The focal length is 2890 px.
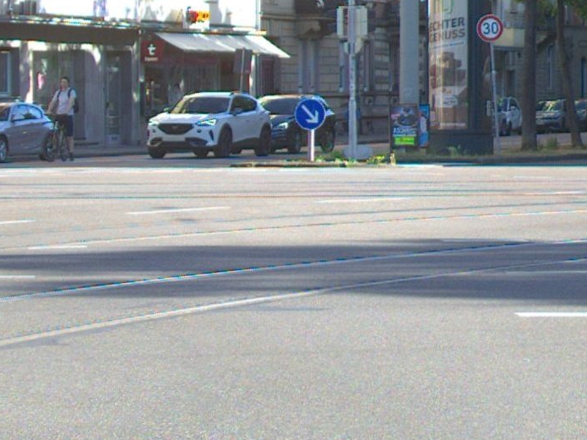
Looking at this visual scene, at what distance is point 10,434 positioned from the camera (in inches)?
449

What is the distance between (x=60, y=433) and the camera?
37.7 feet

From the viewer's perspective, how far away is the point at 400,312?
56.2 feet

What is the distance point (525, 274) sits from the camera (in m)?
20.3

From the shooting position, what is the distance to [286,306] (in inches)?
684

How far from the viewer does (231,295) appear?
718 inches

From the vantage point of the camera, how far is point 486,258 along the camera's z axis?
21.6m

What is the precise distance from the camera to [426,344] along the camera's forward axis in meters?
15.3

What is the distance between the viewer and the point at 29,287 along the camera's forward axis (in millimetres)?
18941
